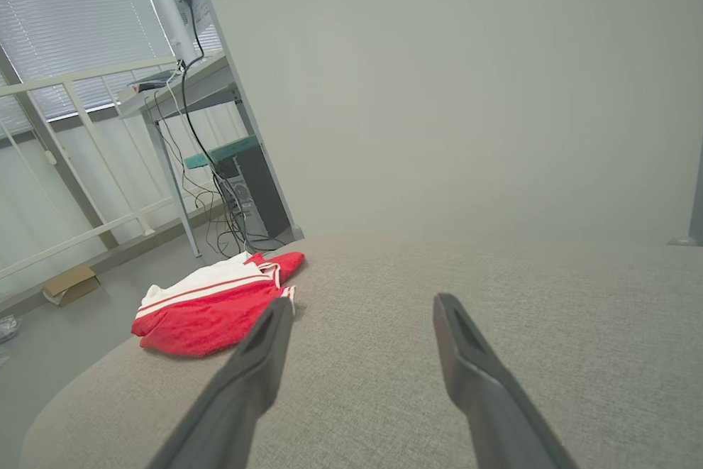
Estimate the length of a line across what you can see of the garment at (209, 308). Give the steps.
Physical size ≈ 16.5 cm
Endpoints: (137, 335), (281, 283)
Size in pixels = sqrt((281 - 137)^2 + (335 - 283)^2) = 153 px
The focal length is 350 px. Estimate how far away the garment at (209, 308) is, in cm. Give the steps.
Distance = focal length * physical size / size in pixels = 350 * 16.5 / 153 = 37.7 cm
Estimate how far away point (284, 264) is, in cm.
45.3
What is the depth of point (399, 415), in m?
0.216
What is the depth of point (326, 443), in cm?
21.6
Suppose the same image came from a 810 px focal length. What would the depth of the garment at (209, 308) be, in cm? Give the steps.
Distance = focal length * physical size / size in pixels = 810 * 16.5 / 153 = 87.4 cm
